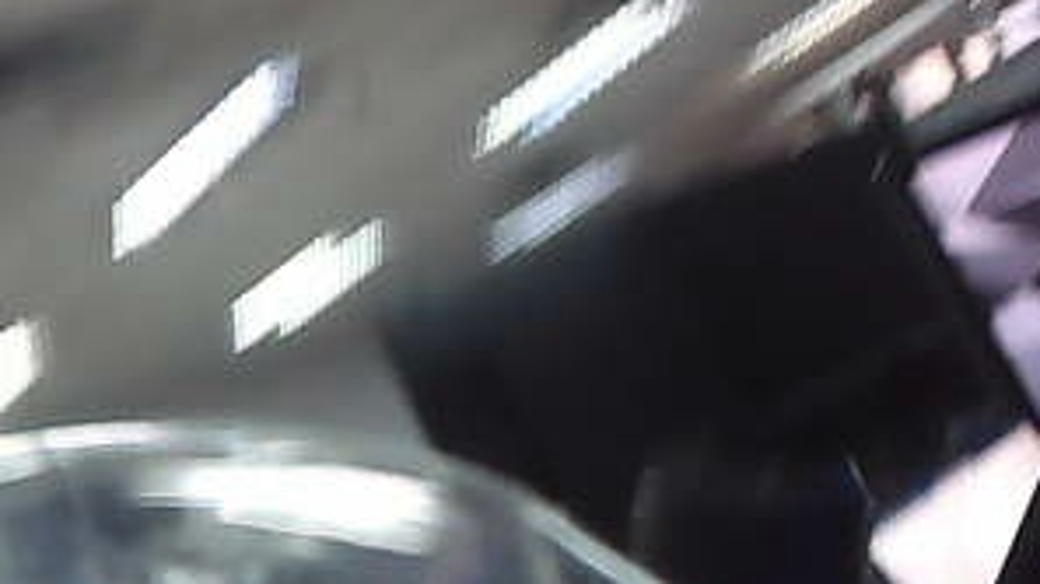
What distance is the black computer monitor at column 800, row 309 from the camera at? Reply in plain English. The distance from the camera to the black computer monitor at column 800, row 309 is 146.8 cm.
